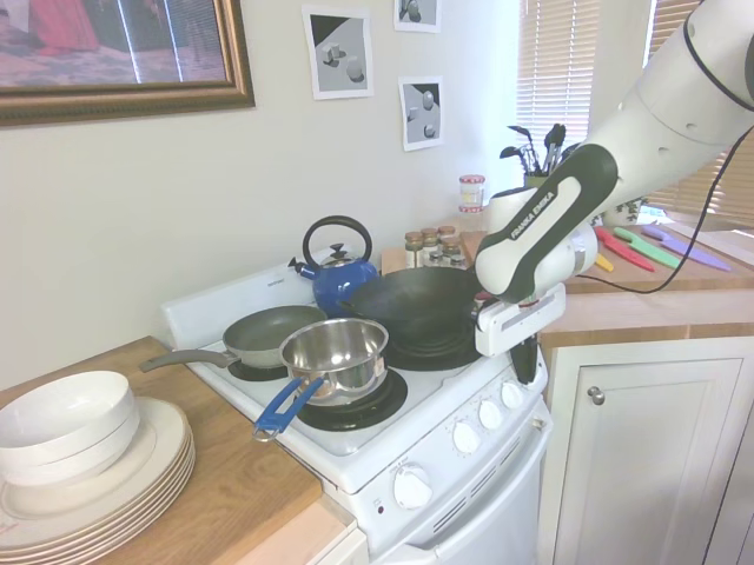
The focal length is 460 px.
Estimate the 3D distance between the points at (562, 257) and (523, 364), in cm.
26.2
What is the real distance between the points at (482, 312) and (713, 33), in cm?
44.8
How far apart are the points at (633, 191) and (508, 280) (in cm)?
18.0
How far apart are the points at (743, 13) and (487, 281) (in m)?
0.366
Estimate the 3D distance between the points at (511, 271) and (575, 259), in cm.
10.2
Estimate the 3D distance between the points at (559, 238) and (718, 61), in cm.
21.2
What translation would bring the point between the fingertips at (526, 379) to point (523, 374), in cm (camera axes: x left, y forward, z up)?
0.9, -1.6, 1.2
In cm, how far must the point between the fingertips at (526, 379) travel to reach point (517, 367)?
3.3
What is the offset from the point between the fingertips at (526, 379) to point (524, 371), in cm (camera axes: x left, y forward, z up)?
1.0, -2.5, 2.0
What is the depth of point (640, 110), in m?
0.446
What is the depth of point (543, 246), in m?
0.546
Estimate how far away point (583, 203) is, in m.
0.490
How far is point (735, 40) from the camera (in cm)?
36.5
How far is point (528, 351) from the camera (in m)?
0.812
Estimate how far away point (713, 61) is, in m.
0.380
